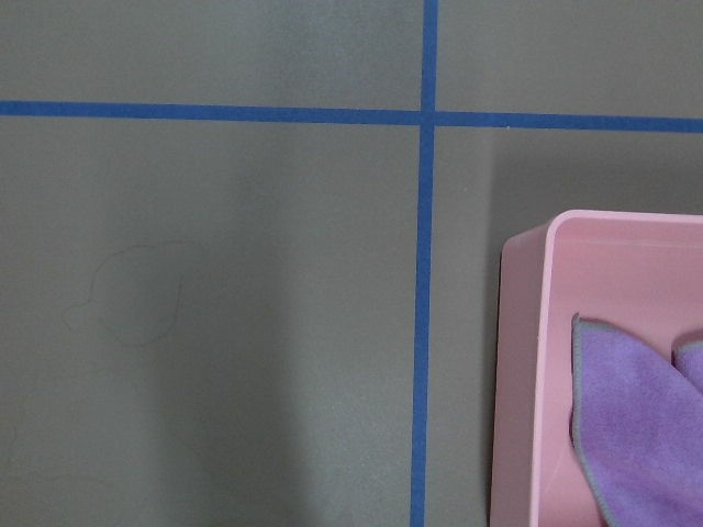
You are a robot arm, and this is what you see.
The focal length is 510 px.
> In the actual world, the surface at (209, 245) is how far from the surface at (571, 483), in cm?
30.2
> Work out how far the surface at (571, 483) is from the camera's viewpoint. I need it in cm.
35.4
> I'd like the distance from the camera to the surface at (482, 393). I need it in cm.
35.4
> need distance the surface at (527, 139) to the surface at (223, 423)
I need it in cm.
28.8
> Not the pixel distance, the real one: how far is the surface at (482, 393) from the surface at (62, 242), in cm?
30.9
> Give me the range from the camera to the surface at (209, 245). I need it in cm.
35.0
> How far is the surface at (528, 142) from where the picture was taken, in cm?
35.2
